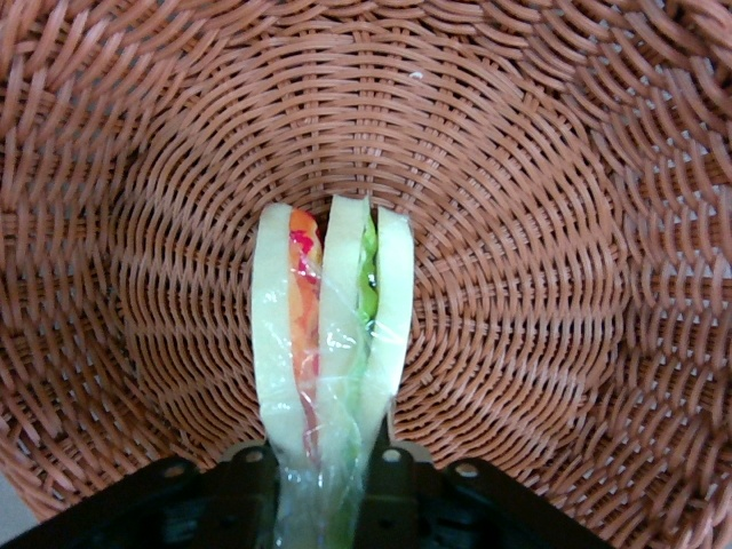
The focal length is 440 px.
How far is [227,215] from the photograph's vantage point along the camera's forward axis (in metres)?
0.181

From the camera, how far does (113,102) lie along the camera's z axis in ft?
0.538

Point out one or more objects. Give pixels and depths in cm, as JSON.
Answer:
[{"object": "sandwich", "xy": [331, 343], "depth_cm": 13.2}]

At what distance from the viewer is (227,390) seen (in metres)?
0.203

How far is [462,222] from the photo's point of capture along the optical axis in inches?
6.82

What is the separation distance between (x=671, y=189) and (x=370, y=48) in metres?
0.116

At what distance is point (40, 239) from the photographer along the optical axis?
172mm

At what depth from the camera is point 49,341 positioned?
182 millimetres

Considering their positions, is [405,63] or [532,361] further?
[532,361]

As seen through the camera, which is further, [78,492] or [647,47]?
[78,492]

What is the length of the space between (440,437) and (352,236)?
108 mm

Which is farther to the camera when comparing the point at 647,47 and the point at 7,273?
the point at 7,273

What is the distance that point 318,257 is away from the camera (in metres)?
0.141

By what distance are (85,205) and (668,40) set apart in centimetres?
21.3

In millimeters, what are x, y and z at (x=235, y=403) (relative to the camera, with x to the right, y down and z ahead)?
(-61, 56, 202)

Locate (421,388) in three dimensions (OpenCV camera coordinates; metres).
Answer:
(0.023, 0.047, 0.194)

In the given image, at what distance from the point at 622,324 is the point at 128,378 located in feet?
0.716

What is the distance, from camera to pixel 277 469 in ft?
0.388
